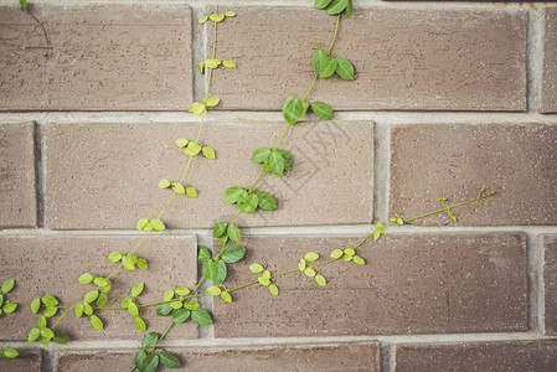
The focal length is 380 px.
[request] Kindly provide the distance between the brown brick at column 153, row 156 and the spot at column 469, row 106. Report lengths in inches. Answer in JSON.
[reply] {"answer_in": 7.9}
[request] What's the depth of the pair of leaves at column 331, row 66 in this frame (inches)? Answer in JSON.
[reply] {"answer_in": 9.2}
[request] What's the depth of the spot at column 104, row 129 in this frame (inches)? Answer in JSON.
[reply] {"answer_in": 9.3}
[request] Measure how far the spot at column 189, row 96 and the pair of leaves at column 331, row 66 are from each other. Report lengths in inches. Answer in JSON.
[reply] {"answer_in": 3.5}
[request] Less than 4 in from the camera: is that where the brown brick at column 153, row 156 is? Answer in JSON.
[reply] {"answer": false}
